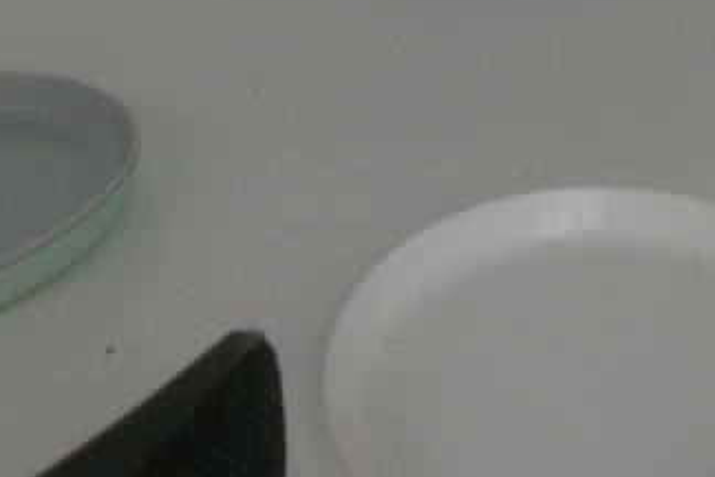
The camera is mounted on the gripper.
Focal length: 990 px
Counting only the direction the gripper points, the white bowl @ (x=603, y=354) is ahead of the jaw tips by 0.197 meters.
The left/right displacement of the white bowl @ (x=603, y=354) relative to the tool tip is 0.026 meters right.
